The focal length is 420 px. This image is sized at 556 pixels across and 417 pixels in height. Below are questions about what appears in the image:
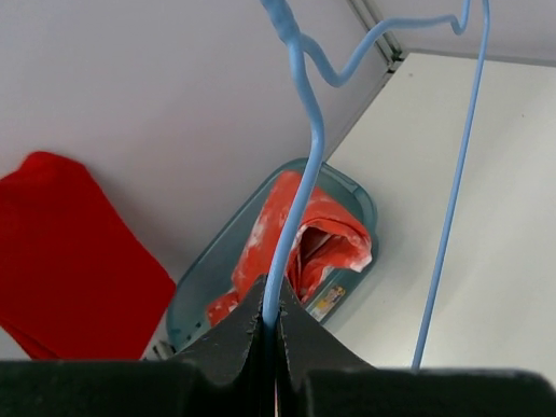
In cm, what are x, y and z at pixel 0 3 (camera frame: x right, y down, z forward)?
(-33.0, -24.4, 50.8)

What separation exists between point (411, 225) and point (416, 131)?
6.75 inches

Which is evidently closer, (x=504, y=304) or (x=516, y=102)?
(x=504, y=304)

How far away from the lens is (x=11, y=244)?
479mm

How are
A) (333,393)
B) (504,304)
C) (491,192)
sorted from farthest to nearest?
1. (491,192)
2. (504,304)
3. (333,393)

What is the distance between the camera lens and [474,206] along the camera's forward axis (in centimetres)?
54.3

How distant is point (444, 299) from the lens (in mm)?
504

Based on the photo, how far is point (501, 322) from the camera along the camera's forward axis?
0.451 metres

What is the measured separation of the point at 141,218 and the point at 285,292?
615mm

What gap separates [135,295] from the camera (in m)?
0.579

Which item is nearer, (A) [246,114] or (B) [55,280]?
(B) [55,280]

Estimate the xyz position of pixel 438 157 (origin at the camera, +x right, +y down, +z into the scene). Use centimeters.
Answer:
(23.5, -7.4, 61.9)

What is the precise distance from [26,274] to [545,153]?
63.8 cm

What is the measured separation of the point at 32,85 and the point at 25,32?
63mm

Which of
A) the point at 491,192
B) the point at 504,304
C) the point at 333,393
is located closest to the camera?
the point at 333,393

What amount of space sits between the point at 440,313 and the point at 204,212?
43.2 centimetres

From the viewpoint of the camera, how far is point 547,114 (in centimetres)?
54.6

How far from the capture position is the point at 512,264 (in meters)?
0.476

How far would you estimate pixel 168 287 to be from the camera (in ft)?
2.071

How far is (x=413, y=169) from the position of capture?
63.7cm

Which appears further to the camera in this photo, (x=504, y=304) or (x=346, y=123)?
(x=346, y=123)

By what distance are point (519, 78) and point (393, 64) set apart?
27.5 cm

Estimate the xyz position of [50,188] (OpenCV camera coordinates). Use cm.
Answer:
(-29.8, -2.7, 55.2)
